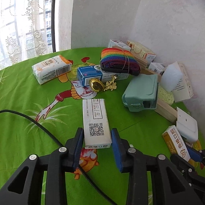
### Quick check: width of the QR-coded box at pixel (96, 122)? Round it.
3 cm.

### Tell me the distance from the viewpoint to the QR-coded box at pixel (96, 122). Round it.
11 cm.

